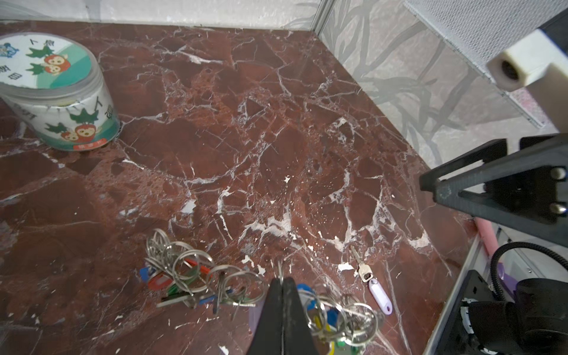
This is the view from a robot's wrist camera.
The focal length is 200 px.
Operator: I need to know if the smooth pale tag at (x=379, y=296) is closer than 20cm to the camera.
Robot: Nope.
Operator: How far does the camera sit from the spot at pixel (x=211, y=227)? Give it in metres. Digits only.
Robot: 0.265
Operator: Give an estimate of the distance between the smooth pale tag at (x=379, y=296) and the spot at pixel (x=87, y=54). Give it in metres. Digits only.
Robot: 0.472
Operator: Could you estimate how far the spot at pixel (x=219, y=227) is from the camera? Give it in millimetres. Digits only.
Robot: 269
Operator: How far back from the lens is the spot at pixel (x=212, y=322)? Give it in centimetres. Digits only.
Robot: 21.9
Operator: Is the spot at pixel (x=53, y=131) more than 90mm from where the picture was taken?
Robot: Yep.
